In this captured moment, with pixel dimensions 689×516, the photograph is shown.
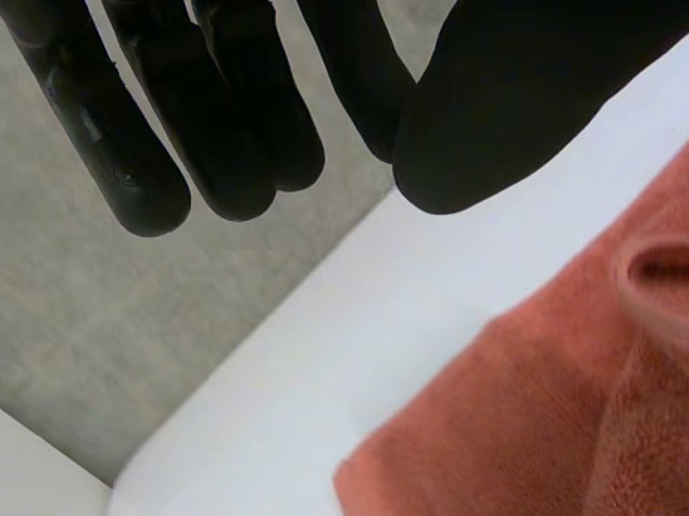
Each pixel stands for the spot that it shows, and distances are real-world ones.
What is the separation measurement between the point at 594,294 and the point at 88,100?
24.7cm

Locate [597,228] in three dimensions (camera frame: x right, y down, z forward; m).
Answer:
(0.136, -0.016, 0.325)

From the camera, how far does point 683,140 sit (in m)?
0.327

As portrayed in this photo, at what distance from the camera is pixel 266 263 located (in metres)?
0.617

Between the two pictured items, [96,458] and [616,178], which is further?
[96,458]

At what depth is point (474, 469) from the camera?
0.259 metres

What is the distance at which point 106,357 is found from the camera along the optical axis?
1.973ft

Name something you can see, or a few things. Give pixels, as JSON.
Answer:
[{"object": "towel", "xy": [661, 430]}]

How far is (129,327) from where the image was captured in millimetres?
600

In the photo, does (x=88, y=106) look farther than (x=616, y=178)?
No

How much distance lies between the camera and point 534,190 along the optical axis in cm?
40.2

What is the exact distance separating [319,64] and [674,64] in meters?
0.316

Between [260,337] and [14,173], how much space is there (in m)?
0.288

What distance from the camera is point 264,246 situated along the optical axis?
2.010ft

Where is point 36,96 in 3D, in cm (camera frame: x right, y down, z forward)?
(-29.0, -15.3, 52.4)

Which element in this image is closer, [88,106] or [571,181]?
[88,106]

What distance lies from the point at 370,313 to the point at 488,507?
0.717 feet

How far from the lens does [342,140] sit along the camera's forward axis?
1.985ft
